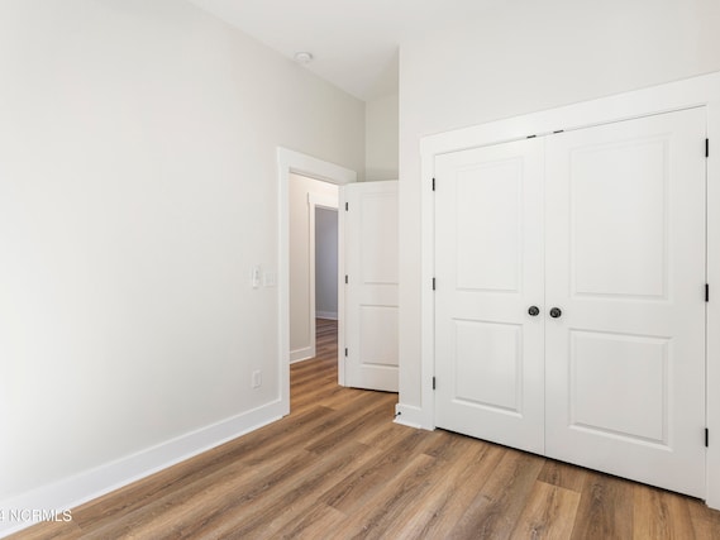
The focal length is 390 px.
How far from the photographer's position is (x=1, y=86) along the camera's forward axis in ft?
5.73

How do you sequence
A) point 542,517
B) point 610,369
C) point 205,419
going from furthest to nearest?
point 205,419 → point 610,369 → point 542,517

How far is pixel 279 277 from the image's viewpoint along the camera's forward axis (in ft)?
10.1

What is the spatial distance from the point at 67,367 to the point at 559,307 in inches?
106

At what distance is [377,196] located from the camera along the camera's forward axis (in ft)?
11.9

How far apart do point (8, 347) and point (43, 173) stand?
820 millimetres

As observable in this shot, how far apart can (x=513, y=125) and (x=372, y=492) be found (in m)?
2.31

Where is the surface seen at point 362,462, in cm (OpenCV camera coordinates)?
(2, 117, 236)

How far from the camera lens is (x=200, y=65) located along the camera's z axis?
254 centimetres

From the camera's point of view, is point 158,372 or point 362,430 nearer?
point 158,372

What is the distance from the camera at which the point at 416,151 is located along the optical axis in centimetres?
287

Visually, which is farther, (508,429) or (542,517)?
(508,429)

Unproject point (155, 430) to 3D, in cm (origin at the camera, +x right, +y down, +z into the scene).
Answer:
(-121, 95, 231)

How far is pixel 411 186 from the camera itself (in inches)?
114

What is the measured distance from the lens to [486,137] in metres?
2.54

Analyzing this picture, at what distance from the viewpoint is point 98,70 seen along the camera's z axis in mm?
2061

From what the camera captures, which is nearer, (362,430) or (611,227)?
(611,227)

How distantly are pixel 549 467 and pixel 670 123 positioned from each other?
1.99 m

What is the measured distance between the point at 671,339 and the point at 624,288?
1.06 ft

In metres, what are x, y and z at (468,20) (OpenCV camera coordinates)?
(0.74, -1.69, 2.63)

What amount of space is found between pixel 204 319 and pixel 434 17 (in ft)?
8.41

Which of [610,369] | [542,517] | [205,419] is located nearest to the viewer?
[542,517]

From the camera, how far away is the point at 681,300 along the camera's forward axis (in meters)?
1.94
